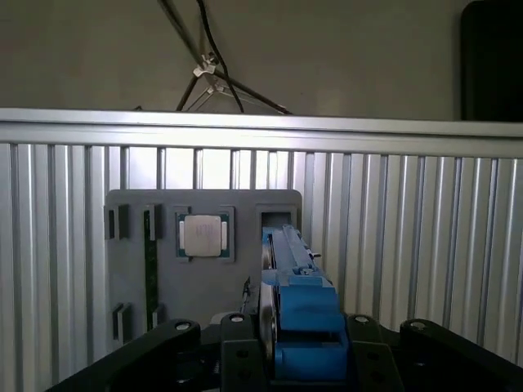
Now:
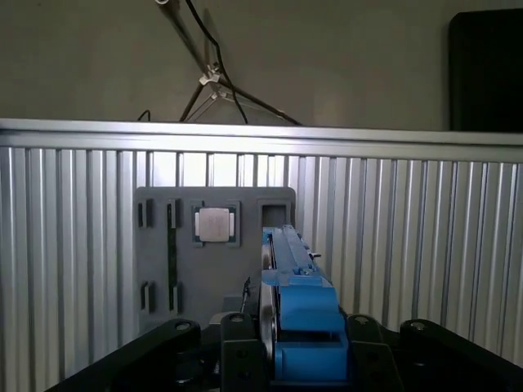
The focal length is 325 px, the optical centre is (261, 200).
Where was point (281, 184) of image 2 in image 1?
[284, 187]
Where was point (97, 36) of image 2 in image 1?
[86, 27]
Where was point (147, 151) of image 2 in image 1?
[122, 146]
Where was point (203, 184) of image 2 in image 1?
[190, 187]
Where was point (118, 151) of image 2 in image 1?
[86, 146]
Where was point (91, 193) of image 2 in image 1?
[55, 198]
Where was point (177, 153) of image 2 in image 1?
[158, 148]
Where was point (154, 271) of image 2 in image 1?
[130, 291]
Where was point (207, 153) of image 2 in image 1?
[195, 149]
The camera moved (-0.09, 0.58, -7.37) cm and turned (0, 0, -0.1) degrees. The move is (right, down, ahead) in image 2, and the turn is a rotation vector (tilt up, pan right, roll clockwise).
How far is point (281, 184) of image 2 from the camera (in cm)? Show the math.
In image 1: (284, 187)
Lens distortion: small
Corrected for the turn = (284, 187) rotated by (0, 0, 0.1) degrees = (284, 187)
Parallax in x = 284 - 281 = 3 px, too small to triangulate
Estimated depth ≈ 41.8 cm
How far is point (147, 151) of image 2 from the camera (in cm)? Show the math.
In image 1: (122, 146)
Lens distortion: small
Corrected for the turn = (122, 146) rotated by (0, 0, 0.1) degrees = (122, 146)
Parallax in x = 122 - 147 = -25 px
Pixels from centre = 122 - 261 = -139 px
Depth = (focal length · move right - pixels from centre · move ahead) / parallax = (325 · (-0.09) - (-139) · (-7.37)) / (-25) = (-29.25 - 1024.43) / (-25) = -1053.68 / (-25) = 42.1 cm
